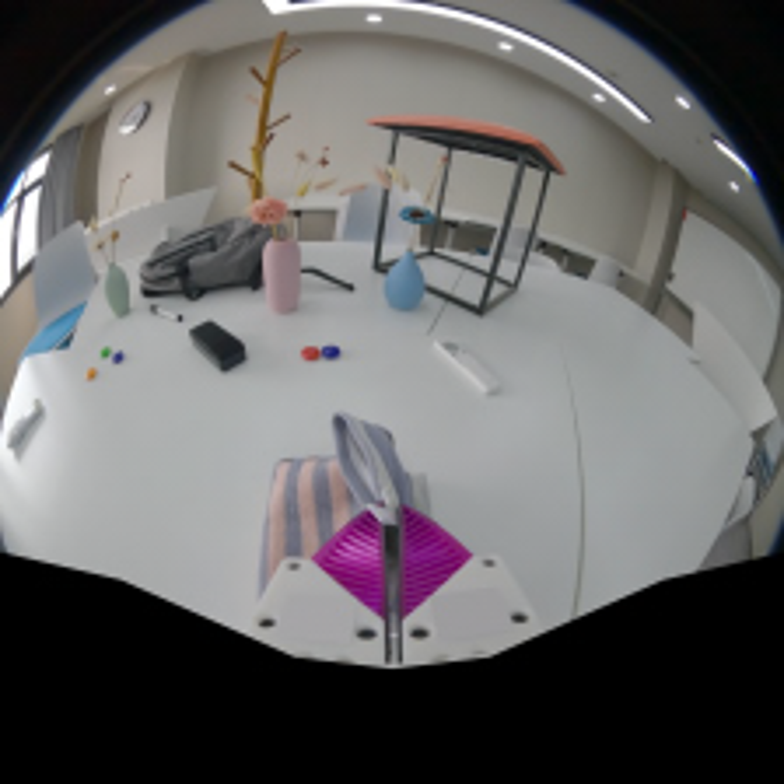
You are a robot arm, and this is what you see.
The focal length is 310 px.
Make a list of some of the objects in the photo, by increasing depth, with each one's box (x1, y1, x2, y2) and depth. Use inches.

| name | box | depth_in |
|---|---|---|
| black case | [189, 322, 245, 371] | 17.1 |
| pink vase | [262, 238, 301, 315] | 20.0 |
| white remote control | [434, 340, 500, 396] | 20.2 |
| gray backpack | [140, 217, 273, 301] | 23.3 |
| blue vase | [385, 252, 424, 312] | 23.9 |

